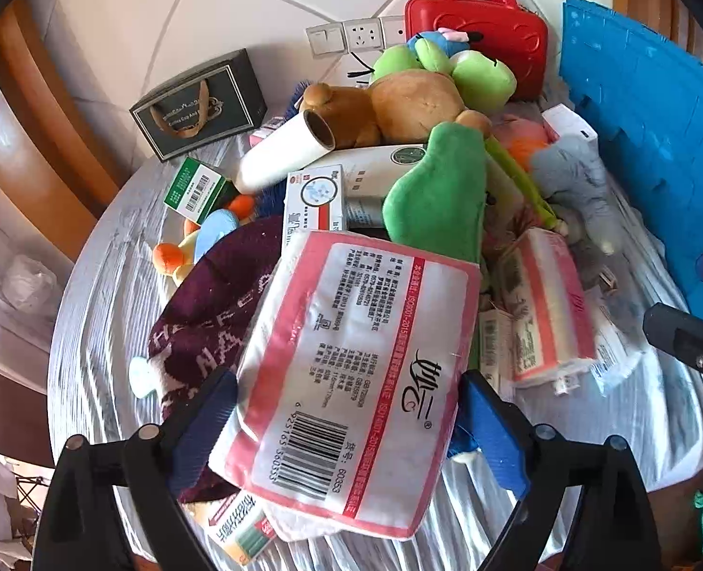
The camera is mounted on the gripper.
Q1. Where along the depth axis is the pink tissue pack seen at <356, 373>, counting from the camera?
A: 9.9 centimetres B: 5.3 centimetres
A1. A

Q2. Give the depth of the surface at <330, 439> relative to the camera.
A: 4.3 centimetres B: 9.0 centimetres C: 1.0 centimetres D: 2.1 centimetres
A2. B

Q3. Say whether the surface at <207, 386> is located less than 20 centimetres from the camera that shot this.
A: Yes B: No
A3. A

Q4. Find the depth of the surface at <311, 474>.
A: 3.9 centimetres B: 8.5 centimetres C: 40.9 centimetres D: 18.7 centimetres
A4. B

Q5. Which one is more distant from the lens: the surface at <258, 382> or the surface at <581, 296>?
A: the surface at <258, 382> B: the surface at <581, 296>
A5. B

Q6. Please determine how far apart the surface at <258, 382> and the pink tissue pack seen at <356, 373> are.
A: 8.0 centimetres B: 1.7 centimetres C: 17.1 centimetres D: 3.7 centimetres
A6. D

Q7. What is the distance between the camera and the surface at <516, 77>?
A: 25.2 centimetres B: 42.3 centimetres C: 15.0 centimetres D: 9.0 centimetres
A7. B

